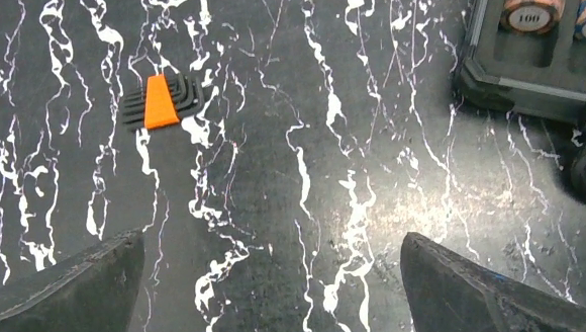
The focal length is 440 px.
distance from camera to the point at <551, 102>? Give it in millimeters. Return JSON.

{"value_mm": 330}

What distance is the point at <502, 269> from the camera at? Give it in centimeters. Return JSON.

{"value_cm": 33.9}

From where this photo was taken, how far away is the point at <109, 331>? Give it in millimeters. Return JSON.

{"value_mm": 117}

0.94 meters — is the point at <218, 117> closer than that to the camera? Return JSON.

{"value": true}

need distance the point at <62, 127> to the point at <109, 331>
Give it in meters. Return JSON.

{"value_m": 0.359}

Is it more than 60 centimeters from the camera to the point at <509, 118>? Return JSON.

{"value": false}

